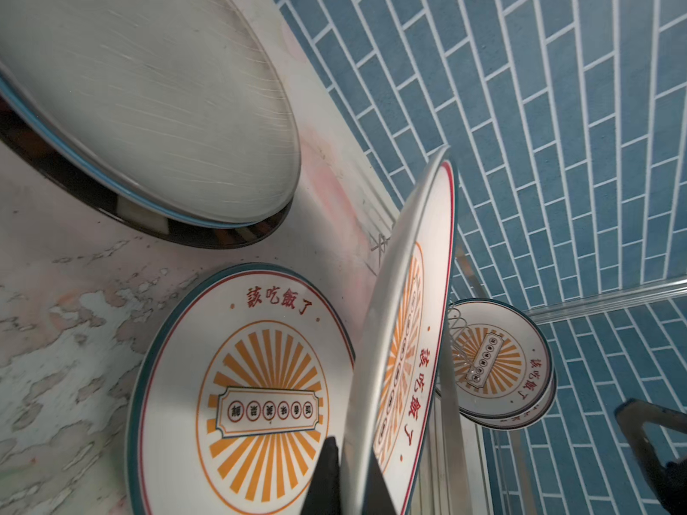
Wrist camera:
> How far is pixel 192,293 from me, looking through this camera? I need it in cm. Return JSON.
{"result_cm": 17.1}
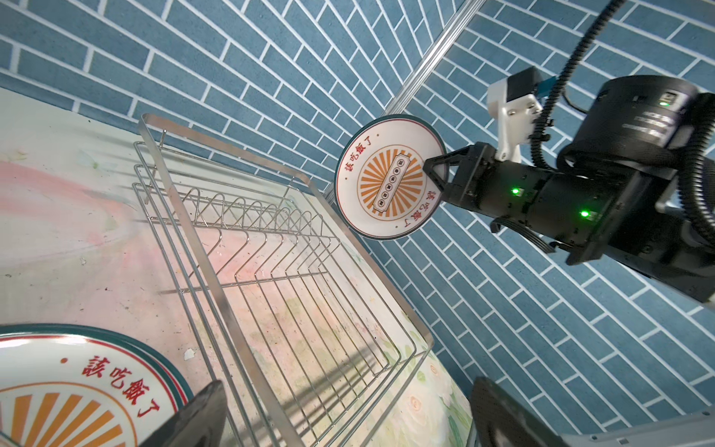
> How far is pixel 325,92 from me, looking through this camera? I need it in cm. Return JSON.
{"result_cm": 63.5}
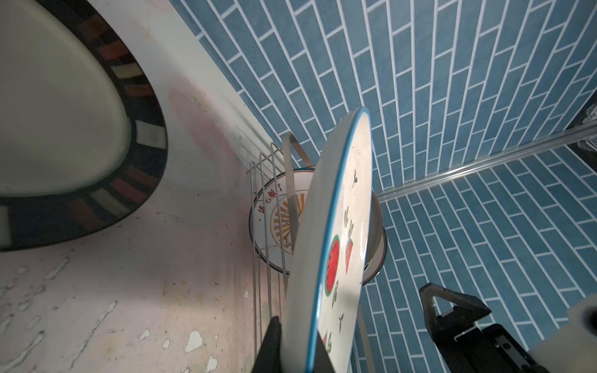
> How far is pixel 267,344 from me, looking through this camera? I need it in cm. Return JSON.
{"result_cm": 7.5}
